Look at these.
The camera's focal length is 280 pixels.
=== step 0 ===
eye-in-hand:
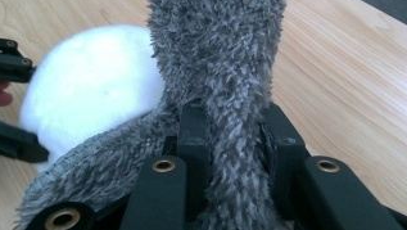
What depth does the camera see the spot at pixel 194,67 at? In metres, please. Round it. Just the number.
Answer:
0.10
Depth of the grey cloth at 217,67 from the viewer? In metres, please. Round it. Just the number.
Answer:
0.09
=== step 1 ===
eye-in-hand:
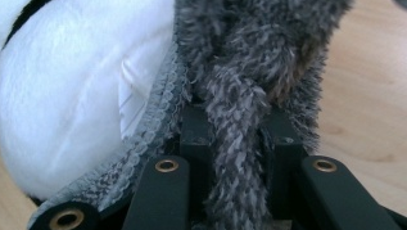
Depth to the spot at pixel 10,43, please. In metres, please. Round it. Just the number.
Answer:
0.14
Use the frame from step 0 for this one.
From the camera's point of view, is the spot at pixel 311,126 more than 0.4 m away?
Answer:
No
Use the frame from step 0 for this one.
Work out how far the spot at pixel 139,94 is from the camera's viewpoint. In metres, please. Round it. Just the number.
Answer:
0.16
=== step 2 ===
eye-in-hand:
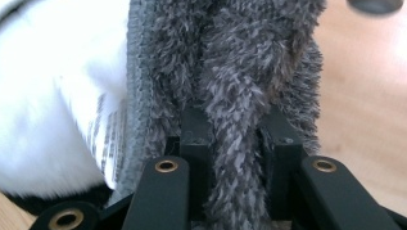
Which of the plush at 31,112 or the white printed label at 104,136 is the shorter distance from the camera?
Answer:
white printed label
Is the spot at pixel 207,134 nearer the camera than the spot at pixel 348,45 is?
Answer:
Yes
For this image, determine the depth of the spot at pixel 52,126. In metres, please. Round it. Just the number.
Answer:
0.13
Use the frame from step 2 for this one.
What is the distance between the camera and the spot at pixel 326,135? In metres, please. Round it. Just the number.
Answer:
0.21
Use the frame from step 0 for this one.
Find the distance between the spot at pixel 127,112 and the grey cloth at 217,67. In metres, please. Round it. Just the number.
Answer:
0.08
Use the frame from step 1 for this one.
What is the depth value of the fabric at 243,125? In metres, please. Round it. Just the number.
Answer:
0.08
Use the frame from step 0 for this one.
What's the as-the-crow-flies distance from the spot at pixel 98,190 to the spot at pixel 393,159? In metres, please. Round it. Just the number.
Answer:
0.25
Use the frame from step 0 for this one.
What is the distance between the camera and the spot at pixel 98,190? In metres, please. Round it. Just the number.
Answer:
0.09
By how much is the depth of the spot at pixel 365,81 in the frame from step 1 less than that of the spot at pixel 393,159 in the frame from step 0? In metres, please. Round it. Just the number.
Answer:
0.03
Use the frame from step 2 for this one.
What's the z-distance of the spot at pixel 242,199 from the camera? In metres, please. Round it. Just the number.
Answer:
0.08
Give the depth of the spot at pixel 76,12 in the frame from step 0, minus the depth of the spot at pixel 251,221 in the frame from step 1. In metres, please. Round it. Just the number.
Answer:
0.28
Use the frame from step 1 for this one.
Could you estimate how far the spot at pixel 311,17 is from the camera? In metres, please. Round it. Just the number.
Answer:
0.08
